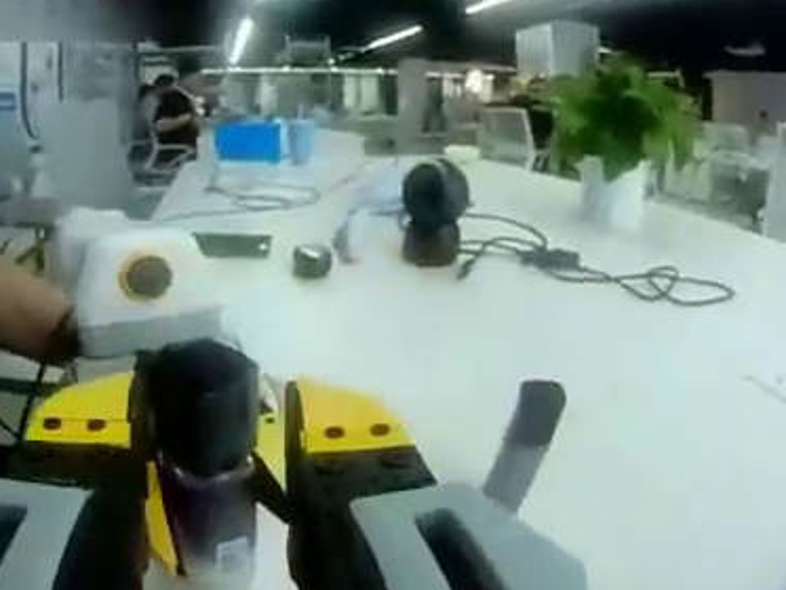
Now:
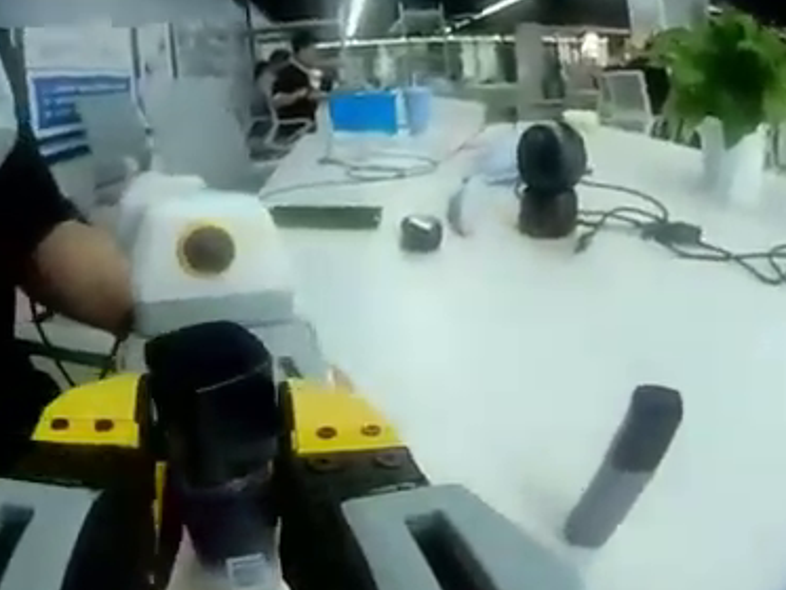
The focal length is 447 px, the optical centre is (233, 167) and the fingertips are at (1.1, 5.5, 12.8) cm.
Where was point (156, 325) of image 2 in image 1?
[101, 348]
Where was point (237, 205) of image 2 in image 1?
[173, 237]
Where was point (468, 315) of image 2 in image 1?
[361, 333]
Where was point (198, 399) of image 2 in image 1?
[194, 393]
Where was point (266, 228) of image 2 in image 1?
[197, 258]
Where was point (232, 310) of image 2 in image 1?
[169, 329]
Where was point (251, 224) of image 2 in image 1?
[186, 254]
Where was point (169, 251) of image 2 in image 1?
[113, 280]
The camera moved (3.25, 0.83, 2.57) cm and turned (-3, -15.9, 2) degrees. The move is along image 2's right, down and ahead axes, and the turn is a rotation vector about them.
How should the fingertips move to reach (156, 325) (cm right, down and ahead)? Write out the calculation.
Match in image 1: (101, 348)
Lens distortion: too large to triangulate
Depth by eye ≈ 19.4 cm
Right of the camera ≈ -3.5 cm
Down from the camera ≈ 7.2 cm
From the fingertips = (right, down, depth) - fingertips = (-3.5, 7.2, 19.4) - (1.1, 5.5, 12.8) = (-4.6, 1.7, 6.6) cm
Would closing now pinch that exact spot? no
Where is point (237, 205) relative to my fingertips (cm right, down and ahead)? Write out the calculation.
Match in image 1: (173, 237)
Lens distortion: small
Without the rotation = (173, 237) rotated by (3, 15.9, -2) degrees = (300, 213)
Disparity in x = 300 - 237 = 63 px
Pixels from centre = 300 - 233 = 67 px
Depth = (focal length · move right - pixels from centre · move ahead) / disparity = (447 · 3.25 - 67 · 2.57) / 63 = (1452.75 - 172.19) / 63 = 1280.56 / 63 = 20.3 cm
Right of the camera = (x - centre x) · depth / focal length = (237 - 233) · 20.3 / 447 = 0.2 cm
Down from the camera = (y - centre y) · depth / focal length = (205 - 167) · 20.3 / 447 = 1.7 cm
From the fingertips = (right, down, depth) - fingertips = (0.2, 1.7, 20.3) - (1.1, 5.5, 12.8) = (-0.9, -3.8, 7.5) cm
Would closing now pinch that exact spot? no
